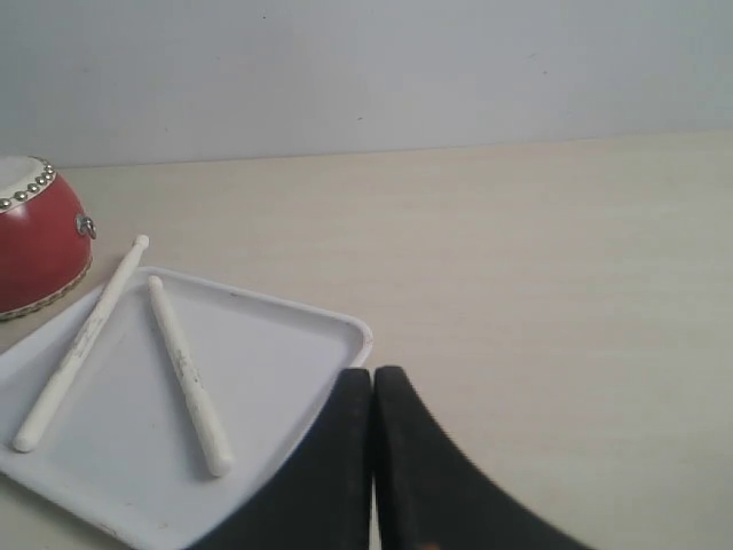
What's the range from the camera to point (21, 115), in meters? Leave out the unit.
0.740

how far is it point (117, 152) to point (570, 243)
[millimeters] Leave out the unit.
585

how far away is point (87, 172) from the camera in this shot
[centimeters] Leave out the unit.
74.7

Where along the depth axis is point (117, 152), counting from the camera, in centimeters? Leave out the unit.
75.4

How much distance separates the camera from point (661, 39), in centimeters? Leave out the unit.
57.1

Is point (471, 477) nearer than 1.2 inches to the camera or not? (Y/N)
N.

